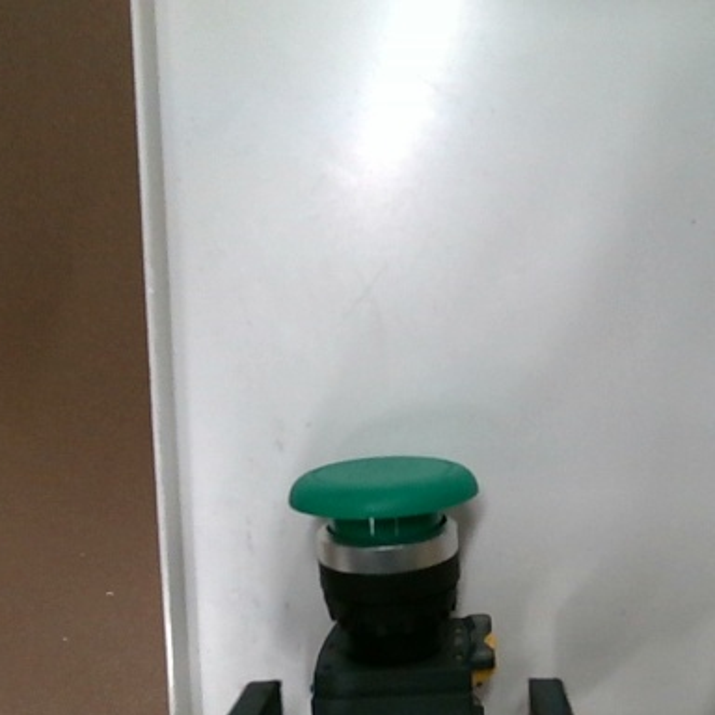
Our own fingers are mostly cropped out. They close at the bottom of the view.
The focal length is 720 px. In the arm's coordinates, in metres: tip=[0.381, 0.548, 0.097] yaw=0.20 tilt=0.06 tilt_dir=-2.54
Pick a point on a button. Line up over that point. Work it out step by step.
Button: at (386, 561)
Where the gripper would land: (403, 712)
Gap right in the picture ≈ -0.001 m
Gap up in the picture ≈ 0.042 m
Picture right, in the arm's axes = (cos(yaw), sin(yaw)) = (cos(0.20), sin(0.20)) = (0.980, 0.199)
Picture up, in the arm's axes = (-sin(yaw), cos(yaw)) = (-0.199, 0.980)
Move = gap right * picture right + gap up * picture up = -0.001 * (0.980, 0.199) + 0.042 * (-0.199, 0.980) = (-0.009, 0.041) m
New position = tip + move = (0.381, 0.548) + (-0.009, 0.041) = (0.372, 0.589) m
Distance to move = sqrt((-0.009)^2 + 0.041^2) = 0.042 m
Lined up before the move (within 0.02 m)? 0.042 >= 0.02, so no
